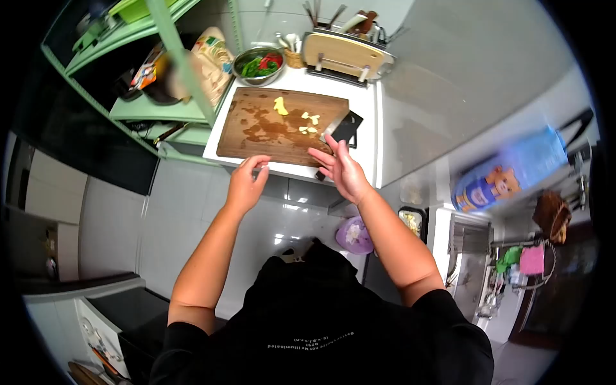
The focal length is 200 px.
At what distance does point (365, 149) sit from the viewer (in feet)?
2.177

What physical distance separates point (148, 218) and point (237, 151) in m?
1.082

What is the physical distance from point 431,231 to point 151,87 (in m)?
1.253

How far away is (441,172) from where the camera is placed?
0.663m

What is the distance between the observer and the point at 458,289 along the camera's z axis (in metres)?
0.750

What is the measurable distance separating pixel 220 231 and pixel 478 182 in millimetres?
491

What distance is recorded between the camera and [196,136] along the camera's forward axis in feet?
3.024

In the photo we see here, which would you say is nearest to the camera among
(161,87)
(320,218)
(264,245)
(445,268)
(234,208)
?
(234,208)

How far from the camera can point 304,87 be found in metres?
0.693

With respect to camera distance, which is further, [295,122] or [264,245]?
[264,245]

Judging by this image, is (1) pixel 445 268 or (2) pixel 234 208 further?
(1) pixel 445 268

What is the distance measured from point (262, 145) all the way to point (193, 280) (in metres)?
0.456

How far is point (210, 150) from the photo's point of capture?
1.983ft

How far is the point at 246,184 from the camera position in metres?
0.362

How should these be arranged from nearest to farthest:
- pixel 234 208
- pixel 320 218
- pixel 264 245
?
1. pixel 234 208
2. pixel 264 245
3. pixel 320 218

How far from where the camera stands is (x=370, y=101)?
71.3cm

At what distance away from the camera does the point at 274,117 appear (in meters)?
0.634

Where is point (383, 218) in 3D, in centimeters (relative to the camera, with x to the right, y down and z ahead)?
(14.5, 5.0, 34.1)

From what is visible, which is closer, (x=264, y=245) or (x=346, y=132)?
(x=346, y=132)

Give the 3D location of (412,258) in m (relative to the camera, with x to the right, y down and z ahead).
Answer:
(0.191, 0.120, 0.297)

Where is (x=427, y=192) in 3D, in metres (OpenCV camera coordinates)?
(0.531, 0.009, 0.733)

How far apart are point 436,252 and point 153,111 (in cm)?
129.2

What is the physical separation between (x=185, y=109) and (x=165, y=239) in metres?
0.969
